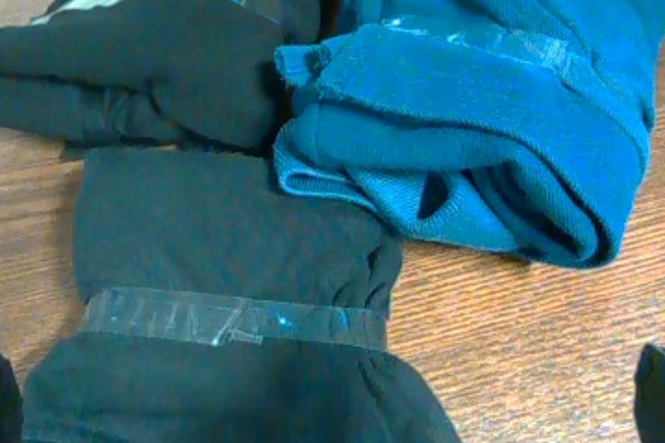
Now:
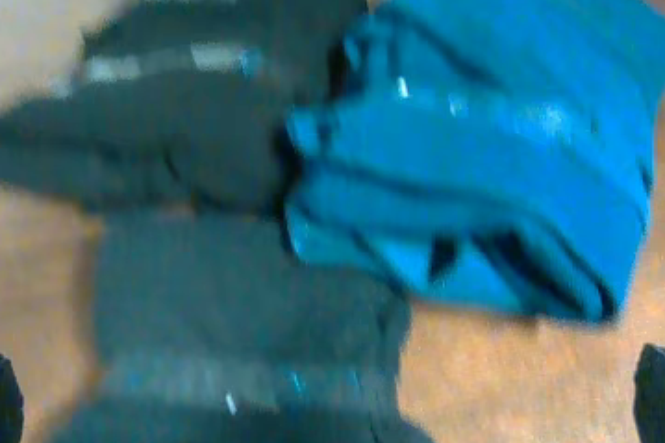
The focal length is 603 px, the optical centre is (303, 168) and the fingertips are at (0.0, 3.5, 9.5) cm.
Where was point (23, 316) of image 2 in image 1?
[2, 254]
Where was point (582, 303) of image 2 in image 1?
[578, 241]
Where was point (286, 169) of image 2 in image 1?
[274, 107]
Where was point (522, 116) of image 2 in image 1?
[521, 50]
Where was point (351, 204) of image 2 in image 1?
[341, 142]
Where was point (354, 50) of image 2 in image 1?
out of view
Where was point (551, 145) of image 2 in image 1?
[550, 81]
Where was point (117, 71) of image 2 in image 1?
[97, 5]
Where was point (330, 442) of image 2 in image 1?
[317, 379]
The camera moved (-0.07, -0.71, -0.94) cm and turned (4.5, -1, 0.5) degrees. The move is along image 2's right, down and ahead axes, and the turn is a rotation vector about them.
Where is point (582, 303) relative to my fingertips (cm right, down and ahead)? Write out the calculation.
In image 1: (578, 241)
Lens distortion: small
With the camera's turn undone = (578, 241) rotated by (-4.5, 1, -0.5) degrees = (595, 288)
Shift in y = 288 - 303 = -15 px
Pixels from centre = 288 - 168 = 120 px
Depth = (focal length * move down - pixels from centre * move ahead) / shift = (603 * (-0.71) - 120 * (-0.94)) / (-15) = (-428.13 - (-112.8)) / (-15) = -315.33 / (-15) = 21.0 cm
Right of the camera = (x - centre x) * depth / focal length = (582 - 303) * 21.0 / 603 = 9.7 cm
Down from the camera = (y - centre y) * depth / focal length = (303 - 168) * 21.0 / 603 = 4.7 cm
Offset = (right, down, depth) - fingertips = (9.7, 4.7, 21.0) - (0.0, 3.5, 9.5) = (9.7, 1.2, 11.5) cm
Between the fingers? no
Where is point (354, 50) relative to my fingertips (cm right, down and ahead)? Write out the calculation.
In image 1: out of view, so can't triangulate
Estimated depth ≈ 28.6 cm
Right of the camera = (x - centre x) * depth / focal length = (354 - 303) * 28.6 / 603 = 2.4 cm
Down from the camera = (y - centre y) * depth / focal length = (50 - 168) * 28.6 / 603 = -5.6 cm
Offset = (right, down, depth) - fingertips = (2.4, -5.6, 28.6) - (0.0, 3.5, 9.5) = (2.4, -9.1, 19.1) cm
Between the fingers? no
